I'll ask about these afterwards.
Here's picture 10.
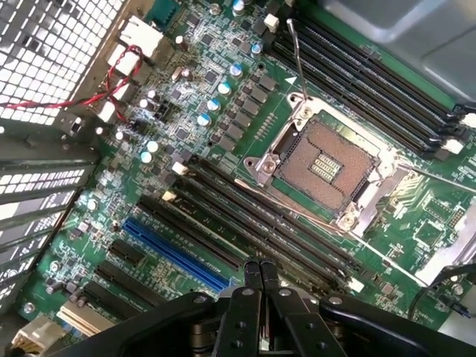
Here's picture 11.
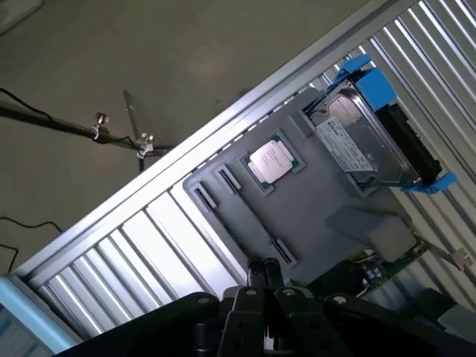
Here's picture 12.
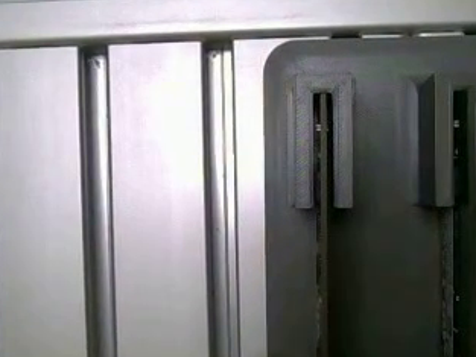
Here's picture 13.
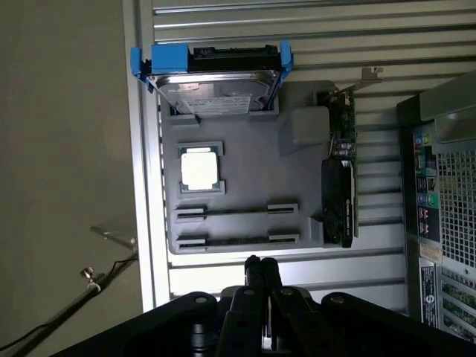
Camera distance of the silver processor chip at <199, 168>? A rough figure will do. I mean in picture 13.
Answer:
35 cm
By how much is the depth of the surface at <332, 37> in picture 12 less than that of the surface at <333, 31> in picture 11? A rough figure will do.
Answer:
18 cm
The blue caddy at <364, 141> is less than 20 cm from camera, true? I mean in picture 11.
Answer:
nope
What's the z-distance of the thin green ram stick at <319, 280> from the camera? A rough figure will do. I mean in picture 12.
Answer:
16 cm
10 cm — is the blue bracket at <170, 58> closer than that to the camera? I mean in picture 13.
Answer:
nope
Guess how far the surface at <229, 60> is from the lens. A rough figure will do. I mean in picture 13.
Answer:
21 cm
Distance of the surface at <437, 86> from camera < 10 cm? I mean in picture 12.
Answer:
nope
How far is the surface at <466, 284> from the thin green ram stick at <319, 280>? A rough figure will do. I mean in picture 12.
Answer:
4 cm
